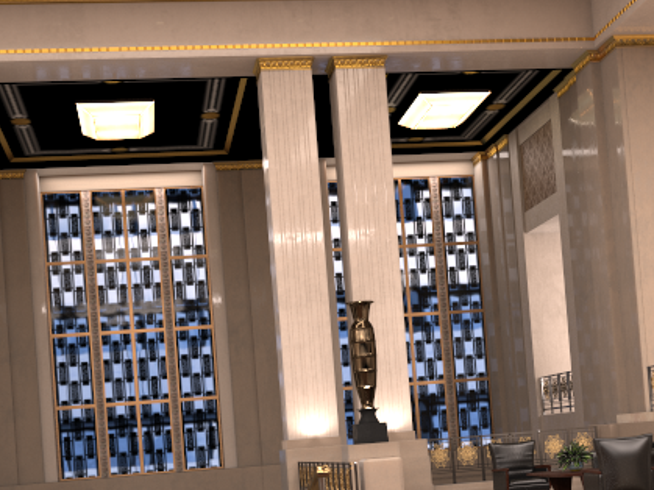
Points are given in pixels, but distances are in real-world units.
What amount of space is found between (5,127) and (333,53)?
252 inches

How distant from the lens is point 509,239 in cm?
2534

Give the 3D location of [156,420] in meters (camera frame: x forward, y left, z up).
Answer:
(25.72, 3.18, -3.29)

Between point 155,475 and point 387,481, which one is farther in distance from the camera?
point 155,475

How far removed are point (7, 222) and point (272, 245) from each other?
7856mm

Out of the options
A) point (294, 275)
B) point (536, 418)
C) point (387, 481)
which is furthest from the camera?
point (536, 418)

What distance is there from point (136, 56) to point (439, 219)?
31.1 ft

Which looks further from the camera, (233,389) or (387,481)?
(233,389)

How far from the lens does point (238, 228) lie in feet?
84.8

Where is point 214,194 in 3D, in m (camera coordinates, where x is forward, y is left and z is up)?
(25.92, 2.07, 0.91)

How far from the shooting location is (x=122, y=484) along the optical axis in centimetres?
2450

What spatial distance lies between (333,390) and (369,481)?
5433 millimetres

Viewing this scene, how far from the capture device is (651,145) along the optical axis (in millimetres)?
19191

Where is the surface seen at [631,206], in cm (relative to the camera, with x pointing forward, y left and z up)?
(1903, -422, 53)

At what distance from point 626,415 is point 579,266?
3.27 meters

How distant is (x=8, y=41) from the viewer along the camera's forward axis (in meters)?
18.8

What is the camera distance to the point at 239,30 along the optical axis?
63.2 feet

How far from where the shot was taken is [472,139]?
26.2 meters

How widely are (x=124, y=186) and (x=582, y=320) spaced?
9517 mm

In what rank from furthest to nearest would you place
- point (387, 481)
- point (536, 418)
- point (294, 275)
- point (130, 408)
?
1. point (130, 408)
2. point (536, 418)
3. point (294, 275)
4. point (387, 481)

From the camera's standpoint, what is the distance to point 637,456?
14.2 metres

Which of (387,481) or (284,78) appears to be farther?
(284,78)

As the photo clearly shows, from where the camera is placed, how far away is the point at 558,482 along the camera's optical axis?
16.8 metres
